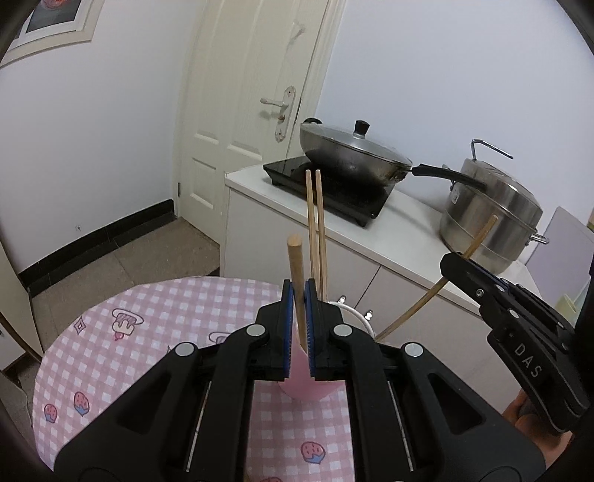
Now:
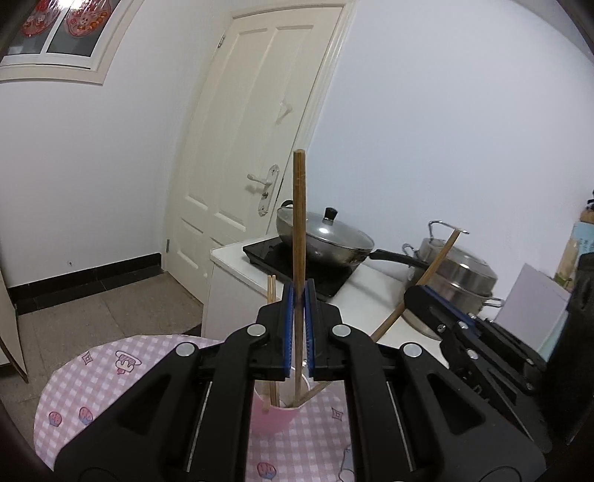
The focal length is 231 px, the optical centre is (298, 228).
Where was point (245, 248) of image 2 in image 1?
[266, 167]
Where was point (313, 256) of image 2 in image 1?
[349, 171]
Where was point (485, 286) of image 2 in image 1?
[534, 216]
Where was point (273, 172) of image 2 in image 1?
[289, 94]
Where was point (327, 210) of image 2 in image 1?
[358, 122]
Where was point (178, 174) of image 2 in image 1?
[184, 113]
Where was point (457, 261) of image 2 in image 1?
[505, 182]
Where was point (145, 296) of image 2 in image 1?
[159, 245]
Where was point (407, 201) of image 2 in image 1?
[440, 121]
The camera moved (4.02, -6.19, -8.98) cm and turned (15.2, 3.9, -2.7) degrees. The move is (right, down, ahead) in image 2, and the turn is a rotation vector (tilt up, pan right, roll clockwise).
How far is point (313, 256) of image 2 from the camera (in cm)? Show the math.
Same point in image 1: (349, 171)
Lens distortion: small
With the camera's turn undone = (349, 171) rotated by (-15.2, -3.9, 2.7) degrees = (333, 236)
Parallax in x = 333 − 313 = 20 px
Pixels from centre = 333 − 298 = 35 px
Depth = (focal length × move right − pixels from centre × move ahead) ÷ parallax = (231 × 4.02 − 35 × (-8.98)) ÷ 20 = (928.62 − (-314.3)) ÷ 20 = 1242.92 ÷ 20 = 62.1 cm
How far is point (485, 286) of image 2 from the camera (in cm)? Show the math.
Same point in image 1: (534, 216)
Lens distortion: too large to triangulate
Estimated depth ≈ 43.5 cm
